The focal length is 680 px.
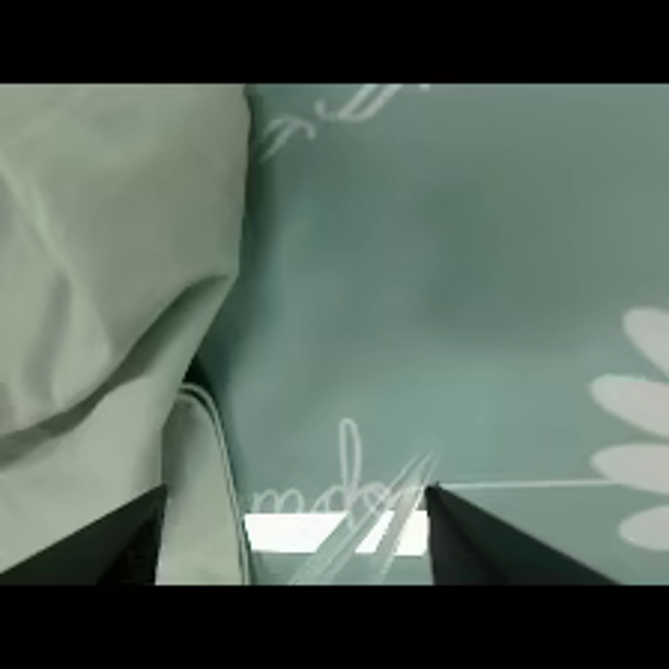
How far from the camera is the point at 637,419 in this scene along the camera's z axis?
0.596 ft

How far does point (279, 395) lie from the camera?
0.246 meters

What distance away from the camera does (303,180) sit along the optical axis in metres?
0.203

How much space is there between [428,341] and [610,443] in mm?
57

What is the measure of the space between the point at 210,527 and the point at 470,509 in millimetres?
146

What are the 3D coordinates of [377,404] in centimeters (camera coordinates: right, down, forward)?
(2.9, 1.1, 22.4)

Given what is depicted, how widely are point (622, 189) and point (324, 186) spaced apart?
7.9cm

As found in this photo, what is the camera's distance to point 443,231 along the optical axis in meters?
0.187

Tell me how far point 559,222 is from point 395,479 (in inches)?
4.05

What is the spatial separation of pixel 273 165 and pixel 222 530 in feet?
0.514

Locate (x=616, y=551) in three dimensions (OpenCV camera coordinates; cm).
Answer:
(9.6, 5.3, 20.2)

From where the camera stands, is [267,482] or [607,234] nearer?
[607,234]

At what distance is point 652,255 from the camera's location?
0.163 meters

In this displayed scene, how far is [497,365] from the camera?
0.196 m

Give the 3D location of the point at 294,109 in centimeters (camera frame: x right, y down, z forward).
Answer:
(0.1, -7.5, 19.5)

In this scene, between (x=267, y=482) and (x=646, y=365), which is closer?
(x=646, y=365)

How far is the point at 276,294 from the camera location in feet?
0.743

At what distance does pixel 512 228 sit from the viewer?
177 millimetres

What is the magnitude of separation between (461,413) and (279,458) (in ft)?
0.258

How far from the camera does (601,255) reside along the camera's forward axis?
0.168 meters

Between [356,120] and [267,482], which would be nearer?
[356,120]
